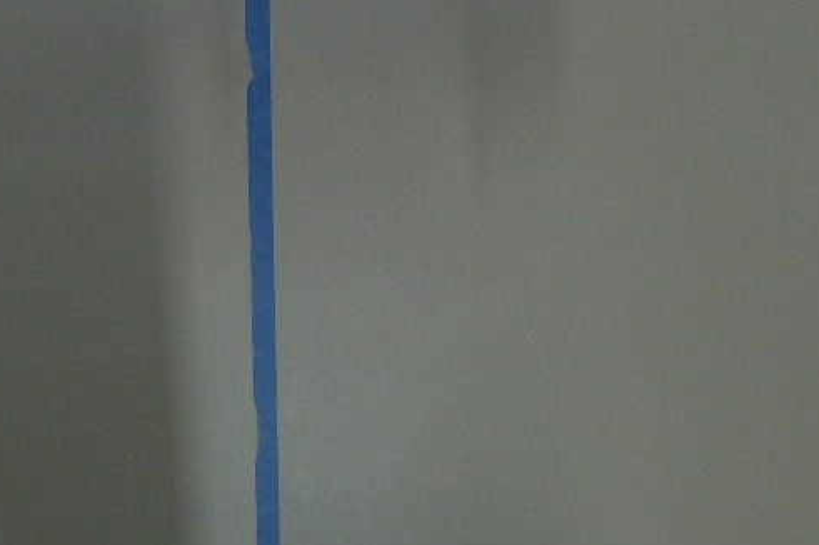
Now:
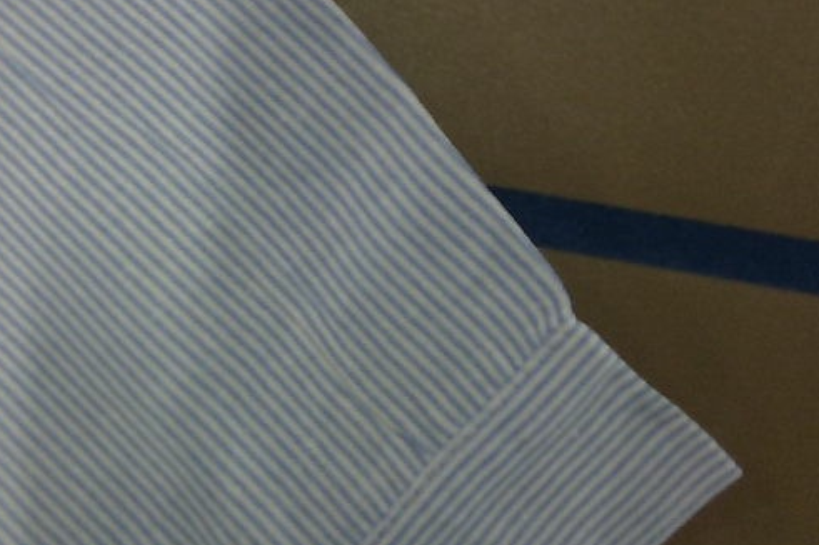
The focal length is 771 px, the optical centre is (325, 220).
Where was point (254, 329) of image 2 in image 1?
out of view
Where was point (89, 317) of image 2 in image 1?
out of view
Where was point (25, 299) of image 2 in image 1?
out of view
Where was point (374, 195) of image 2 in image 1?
out of view
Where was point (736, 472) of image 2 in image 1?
out of view
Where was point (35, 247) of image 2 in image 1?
out of view
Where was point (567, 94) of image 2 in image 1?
out of view
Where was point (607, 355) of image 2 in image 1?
out of view
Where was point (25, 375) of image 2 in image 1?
out of view
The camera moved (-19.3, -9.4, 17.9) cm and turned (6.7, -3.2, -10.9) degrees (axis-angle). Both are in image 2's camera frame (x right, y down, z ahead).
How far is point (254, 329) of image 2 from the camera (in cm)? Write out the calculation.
Same point in image 1: out of view, so can't triangulate
Depth ~ 14.6 cm
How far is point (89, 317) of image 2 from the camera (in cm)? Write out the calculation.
Same point in image 1: out of view, so can't triangulate
Depth ~ 14.6 cm
